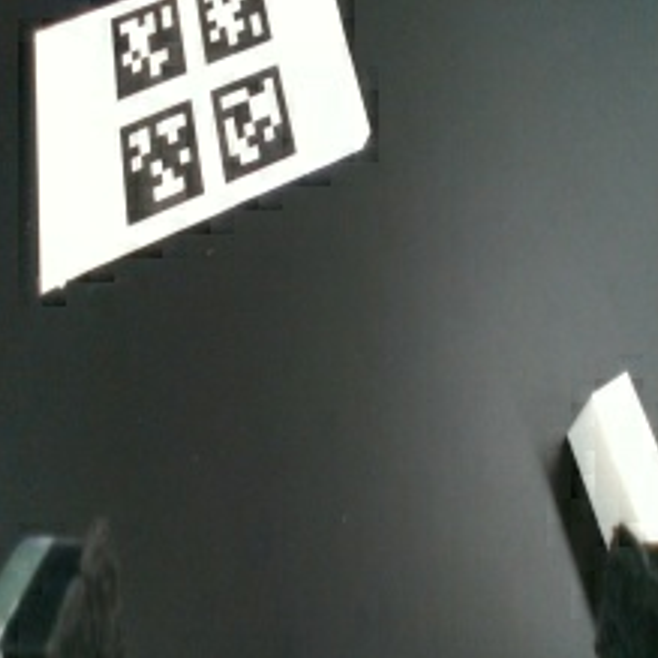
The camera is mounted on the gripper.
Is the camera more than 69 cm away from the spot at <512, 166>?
No.
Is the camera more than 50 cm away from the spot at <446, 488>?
No.
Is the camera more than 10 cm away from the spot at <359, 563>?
Yes.
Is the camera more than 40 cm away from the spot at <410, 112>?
No.
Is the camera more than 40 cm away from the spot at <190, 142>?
No.
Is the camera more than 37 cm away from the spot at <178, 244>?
No.
